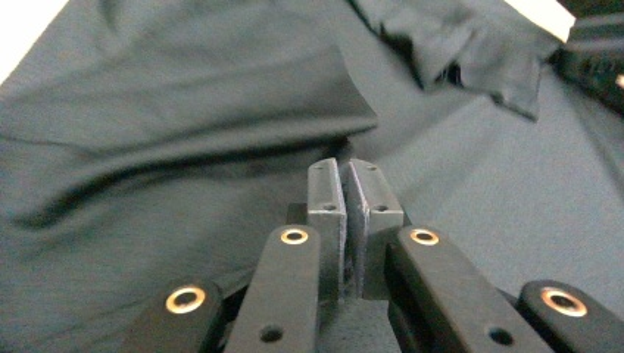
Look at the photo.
The point at (437, 194) and the point at (111, 156) differ in depth, and the closer of them is the point at (111, 156).
The depth of the fabric near (184, 133) is 13 cm.
In camera coordinates, the point at (169, 31) has a depth of 15 cm.
The point at (414, 181) is at a depth of 15 cm.
